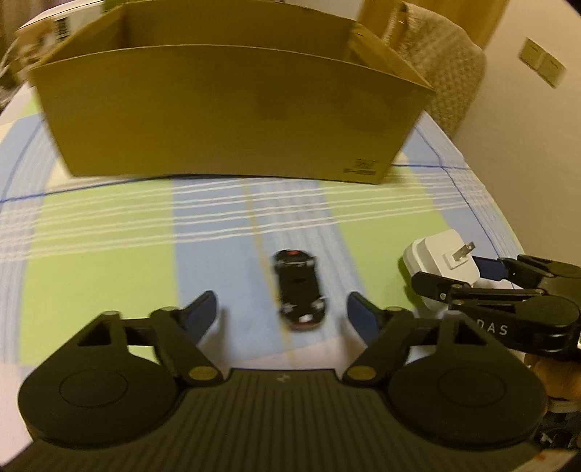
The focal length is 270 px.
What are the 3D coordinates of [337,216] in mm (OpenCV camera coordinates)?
(52, -14, 254)

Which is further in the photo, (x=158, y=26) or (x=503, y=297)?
(x=158, y=26)

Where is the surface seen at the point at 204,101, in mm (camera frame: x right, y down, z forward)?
(-57, -94, 176)

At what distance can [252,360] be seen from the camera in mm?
167

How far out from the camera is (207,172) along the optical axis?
24.2 centimetres

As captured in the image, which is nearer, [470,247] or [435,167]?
[470,247]

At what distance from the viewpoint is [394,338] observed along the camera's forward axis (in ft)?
0.250

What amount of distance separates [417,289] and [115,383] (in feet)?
0.685

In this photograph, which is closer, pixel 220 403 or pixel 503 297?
pixel 220 403

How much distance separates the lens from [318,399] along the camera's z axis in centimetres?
5.1

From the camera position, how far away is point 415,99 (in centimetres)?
19.0

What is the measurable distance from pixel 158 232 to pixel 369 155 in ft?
0.670

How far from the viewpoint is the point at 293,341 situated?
180mm

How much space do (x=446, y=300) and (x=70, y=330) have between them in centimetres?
27.9

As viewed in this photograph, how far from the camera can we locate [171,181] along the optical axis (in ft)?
0.783

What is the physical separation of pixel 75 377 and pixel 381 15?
2.675 ft

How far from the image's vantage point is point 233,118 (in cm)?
19.4

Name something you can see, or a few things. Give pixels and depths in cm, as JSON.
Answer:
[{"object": "small black toy car", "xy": [300, 289], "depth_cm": 17.9}, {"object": "large open cardboard box", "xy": [225, 113], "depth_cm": 18.8}, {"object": "adapter", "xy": [441, 260], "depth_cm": 19.3}]
